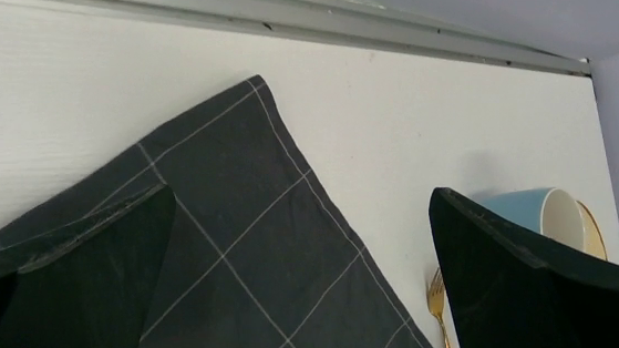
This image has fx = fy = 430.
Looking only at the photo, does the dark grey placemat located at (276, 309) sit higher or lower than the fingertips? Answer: lower
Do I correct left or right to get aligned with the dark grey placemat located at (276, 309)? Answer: left
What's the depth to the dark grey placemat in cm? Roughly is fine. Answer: 34 cm
